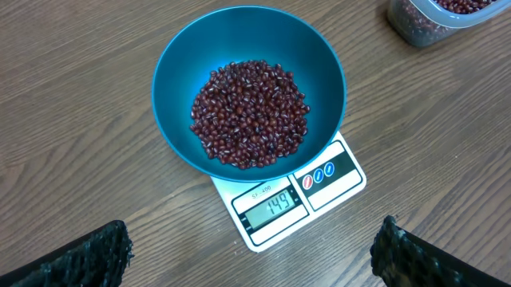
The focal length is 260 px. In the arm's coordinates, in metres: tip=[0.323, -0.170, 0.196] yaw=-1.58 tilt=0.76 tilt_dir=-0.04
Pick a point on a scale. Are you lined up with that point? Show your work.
Scale: at (272, 206)
Where the gripper would land if it went straight down: (249, 228)
Offset right in the picture ≈ 0.024 m
Offset up in the picture ≈ 0.023 m
Picture right, in the arm's axes = (cos(yaw), sin(yaw)) = (cos(-1.58), sin(-1.58)) = (-0.009, -1.000)
Picture up, in the arm's axes = (-sin(yaw), cos(yaw)) = (1.000, -0.009)
Move = offset right * picture right + offset up * picture up = 0.024 * (-0.009, -1.000) + 0.023 * (1.000, -0.009) = (0.023, -0.024) m
Target = tip + move = (0.323, -0.170) + (0.023, -0.024) = (0.346, -0.194) m
Distance to move = sqrt(0.023^2 + (-0.024)^2) = 0.033 m
Lined up (within 0.02 m)? 0.033 >= 0.02, so no
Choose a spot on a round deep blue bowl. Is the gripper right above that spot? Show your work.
Round deep blue bowl: at (242, 33)
Where the gripper would land if it went straight down: (249, 228)
Offset right in the picture ≈ -0.012 m
Offset up in the picture ≈ 0.197 m
Picture right, in the arm's axes = (cos(yaw), sin(yaw)) = (cos(-1.58), sin(-1.58)) = (-0.009, -1.000)
Picture up, in the arm's axes = (-sin(yaw), cos(yaw)) = (1.000, -0.009)
Move = offset right * picture right + offset up * picture up = -0.012 * (-0.009, -1.000) + 0.197 * (1.000, -0.009) = (0.197, 0.010) m
Target = tip + move = (0.323, -0.170) + (0.197, 0.010) = (0.520, -0.160) m
Distance to move = sqrt(0.197^2 + 0.010^2) = 0.197 m
Lined up (within 0.02 m)? 0.197 >= 0.02, so no
